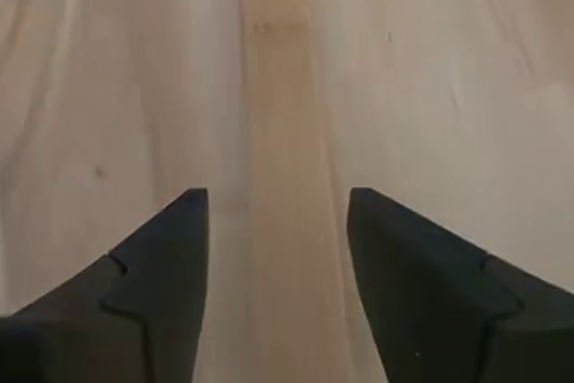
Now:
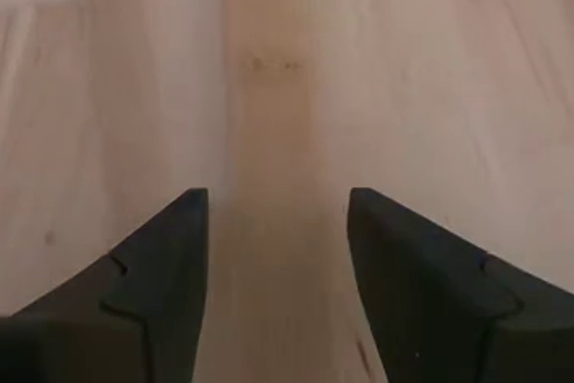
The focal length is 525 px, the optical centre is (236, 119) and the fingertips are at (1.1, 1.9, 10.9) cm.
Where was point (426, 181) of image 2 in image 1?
[409, 127]
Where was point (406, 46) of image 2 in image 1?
[392, 9]
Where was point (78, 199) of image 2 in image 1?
[123, 144]
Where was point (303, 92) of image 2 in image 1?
[305, 51]
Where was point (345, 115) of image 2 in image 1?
[341, 71]
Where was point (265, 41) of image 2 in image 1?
[274, 9]
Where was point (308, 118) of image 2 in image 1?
[310, 74]
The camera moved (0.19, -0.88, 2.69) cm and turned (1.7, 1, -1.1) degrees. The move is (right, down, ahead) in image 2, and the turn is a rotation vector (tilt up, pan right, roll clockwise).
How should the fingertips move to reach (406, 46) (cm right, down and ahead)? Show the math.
Match in image 1: (392, 9)
Lens distortion: small
With the camera's turn undone = (392, 9) rotated by (-1.7, -1, 1.1) degrees = (383, 29)
Parallax in x = 383 − 406 = -23 px
Pixels from centre = 383 − 236 = 147 px
Depth = (focal length × move right − pixels from centre × move ahead) / parallax = (525 × 0.19 − 147 × 2.69) / (-23) = (99.75 − 395.43) / (-23) = -295.68 / (-23) = 12.9 cm
Right of the camera = (x − centre x) × depth / focal length = (406 − 236) × 12.9 / 525 = 4.2 cm
Down from the camera = (y − centre y) × depth / focal length = (46 − 119) × 12.9 / 525 = -1.8 cm
From the fingertips = (right, down, depth) − fingertips = (4.2, -1.8, 12.9) − (1.1, 1.9, 10.9) = (3.1, -3.7, 2.0) cm
Between the fingers? no
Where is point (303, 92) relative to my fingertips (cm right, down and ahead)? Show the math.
Match in image 1: (305, 51)
Lens distortion: small
With the camera's turn undone = (305, 51) rotated by (-1.7, -1, 1.1) degrees = (297, 68)
Parallax in y = 68 − 92 = -24 px
Pixels from centre = 68 − 119 = -51 px
Depth = (focal length × move down − pixels from centre × move ahead) / parallax = (525 × (-0.88) − (-51) × 2.69) / (-24) = (-462 − (-137.19)) / (-24) = -324.81 / (-24) = 13.5 cm
Right of the camera = (x − centre x) × depth / focal length = (303 − 236) × 13.5 / 525 = 1.7 cm
Down from the camera = (y − centre y) × depth / focal length = (92 − 119) × 13.5 / 525 = -0.7 cm
From the fingertips = (right, down, depth) − fingertips = (1.7, -0.7, 13.5) − (1.1, 1.9, 10.9) = (0.6, -2.6, 2.6) cm
Between the fingers? no
